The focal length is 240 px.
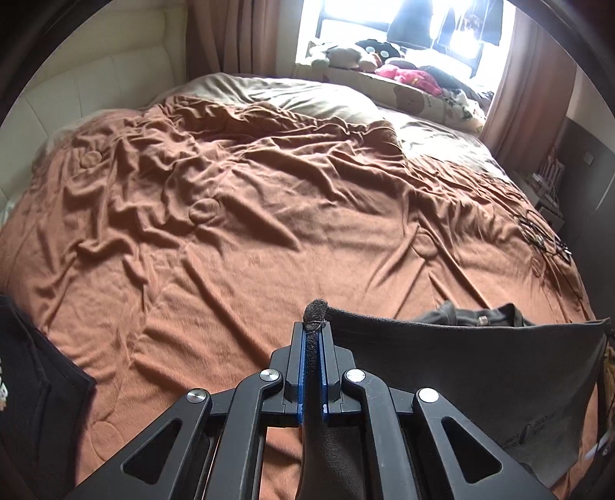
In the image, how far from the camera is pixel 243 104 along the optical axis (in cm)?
58.3

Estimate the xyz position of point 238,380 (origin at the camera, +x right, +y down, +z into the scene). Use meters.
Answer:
(-0.074, 0.120, 0.221)

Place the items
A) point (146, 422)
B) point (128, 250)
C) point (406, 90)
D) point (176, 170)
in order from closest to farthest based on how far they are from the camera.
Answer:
point (146, 422)
point (128, 250)
point (176, 170)
point (406, 90)

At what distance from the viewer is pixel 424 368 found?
5.61 inches

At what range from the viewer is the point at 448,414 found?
0.052 meters

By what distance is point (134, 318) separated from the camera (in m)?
0.236

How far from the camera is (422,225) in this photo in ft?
1.350

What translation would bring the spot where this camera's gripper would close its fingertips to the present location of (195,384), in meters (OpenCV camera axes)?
(-0.117, 0.086, 0.070)

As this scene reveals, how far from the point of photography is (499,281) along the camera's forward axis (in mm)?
365

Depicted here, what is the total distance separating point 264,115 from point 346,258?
46.7cm

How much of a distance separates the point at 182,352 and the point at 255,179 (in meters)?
0.314

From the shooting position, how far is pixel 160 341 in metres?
0.227

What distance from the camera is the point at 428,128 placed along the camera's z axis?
909mm

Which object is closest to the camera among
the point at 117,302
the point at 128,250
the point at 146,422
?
the point at 146,422

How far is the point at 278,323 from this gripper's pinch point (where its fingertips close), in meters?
0.150

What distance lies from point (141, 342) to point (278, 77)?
4.628 ft

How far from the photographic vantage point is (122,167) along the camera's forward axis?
1.077 ft

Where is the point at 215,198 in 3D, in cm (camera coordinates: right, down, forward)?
(-16.1, -11.6, 37.2)

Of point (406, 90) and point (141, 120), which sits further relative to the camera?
point (406, 90)

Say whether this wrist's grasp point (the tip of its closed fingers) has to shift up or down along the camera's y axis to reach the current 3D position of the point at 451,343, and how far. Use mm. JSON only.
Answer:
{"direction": "down", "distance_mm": 24}

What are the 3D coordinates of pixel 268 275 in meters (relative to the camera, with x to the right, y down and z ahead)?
(-0.054, 0.012, 0.317)

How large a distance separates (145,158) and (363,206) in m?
0.453

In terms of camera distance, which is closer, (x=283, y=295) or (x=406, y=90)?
(x=283, y=295)

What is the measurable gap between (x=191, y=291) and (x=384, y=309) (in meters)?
0.256

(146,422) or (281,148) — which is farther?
(281,148)

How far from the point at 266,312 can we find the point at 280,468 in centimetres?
18.0

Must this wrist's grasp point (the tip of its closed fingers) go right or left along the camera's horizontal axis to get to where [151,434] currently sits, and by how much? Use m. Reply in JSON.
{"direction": "left", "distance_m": 0.045}
